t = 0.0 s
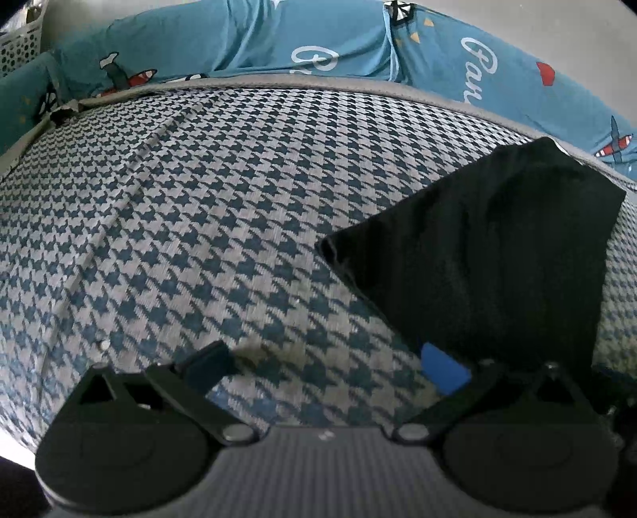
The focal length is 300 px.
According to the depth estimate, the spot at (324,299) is 7.1 in from the camera.
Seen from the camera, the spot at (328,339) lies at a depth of 6.5 in.
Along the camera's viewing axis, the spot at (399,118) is 14.0 in out.
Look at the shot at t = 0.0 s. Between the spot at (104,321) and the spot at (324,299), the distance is 5.8 in.
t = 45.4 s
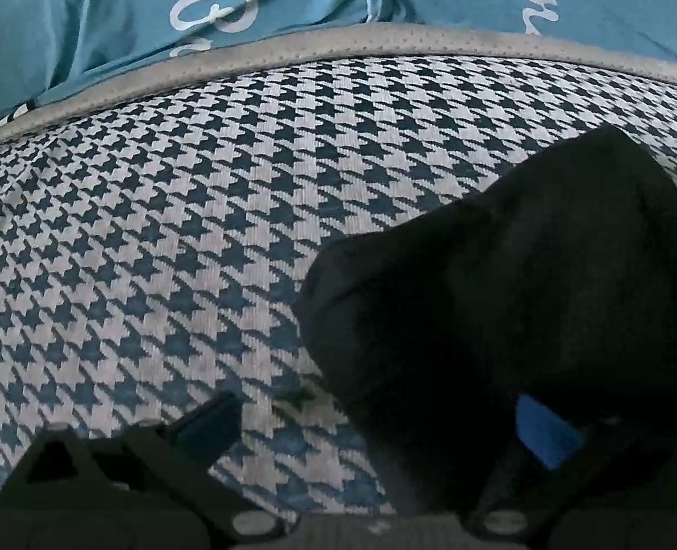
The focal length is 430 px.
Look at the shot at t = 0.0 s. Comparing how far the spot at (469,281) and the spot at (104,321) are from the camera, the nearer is the spot at (104,321).
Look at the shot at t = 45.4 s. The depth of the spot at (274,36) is 12.1 in.
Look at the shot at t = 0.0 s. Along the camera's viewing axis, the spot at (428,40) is 14.4 in out.
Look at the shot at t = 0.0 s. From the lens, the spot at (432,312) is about 6.8 in away.
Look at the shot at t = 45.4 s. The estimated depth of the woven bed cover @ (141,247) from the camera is 8.2 in.
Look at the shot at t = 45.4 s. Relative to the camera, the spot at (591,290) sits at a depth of 5.2 in.
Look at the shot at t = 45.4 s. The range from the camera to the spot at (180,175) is 9.3 in.
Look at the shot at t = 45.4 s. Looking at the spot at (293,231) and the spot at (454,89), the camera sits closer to the spot at (293,231).
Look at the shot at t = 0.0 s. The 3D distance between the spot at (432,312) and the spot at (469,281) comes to 1.7 in.
